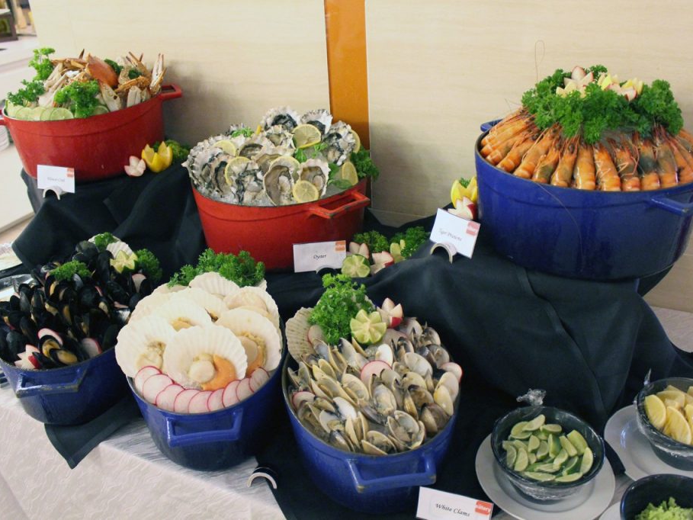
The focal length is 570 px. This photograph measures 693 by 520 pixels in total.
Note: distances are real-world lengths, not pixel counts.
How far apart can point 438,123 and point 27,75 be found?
333cm

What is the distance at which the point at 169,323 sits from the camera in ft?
3.49

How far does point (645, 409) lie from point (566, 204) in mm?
398

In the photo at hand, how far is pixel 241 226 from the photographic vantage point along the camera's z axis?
1359 millimetres

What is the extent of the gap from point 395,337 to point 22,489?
99 cm

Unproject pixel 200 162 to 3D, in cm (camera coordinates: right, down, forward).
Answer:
(-36, -24, 140)

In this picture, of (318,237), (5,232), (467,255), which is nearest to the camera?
(467,255)

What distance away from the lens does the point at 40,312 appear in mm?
1143

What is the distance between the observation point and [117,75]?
1.65m

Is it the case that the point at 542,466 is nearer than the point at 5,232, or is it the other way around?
the point at 542,466

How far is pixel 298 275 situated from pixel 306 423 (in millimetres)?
509

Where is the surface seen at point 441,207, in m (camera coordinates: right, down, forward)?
(0.27, -0.15, 1.61)

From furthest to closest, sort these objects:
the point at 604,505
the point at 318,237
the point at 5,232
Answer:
the point at 5,232
the point at 318,237
the point at 604,505

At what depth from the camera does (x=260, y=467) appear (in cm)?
104

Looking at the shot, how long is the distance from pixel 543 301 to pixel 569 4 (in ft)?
2.20

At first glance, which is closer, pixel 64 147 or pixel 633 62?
pixel 633 62

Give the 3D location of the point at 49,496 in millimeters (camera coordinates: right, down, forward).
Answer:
(-684, 544, 1294)

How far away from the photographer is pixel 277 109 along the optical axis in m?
1.52

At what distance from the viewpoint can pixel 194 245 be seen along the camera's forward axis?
1.60 metres

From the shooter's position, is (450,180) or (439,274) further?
(450,180)

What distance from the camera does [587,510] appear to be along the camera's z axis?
927 mm

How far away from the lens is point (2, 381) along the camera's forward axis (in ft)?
4.31

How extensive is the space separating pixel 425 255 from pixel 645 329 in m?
0.44
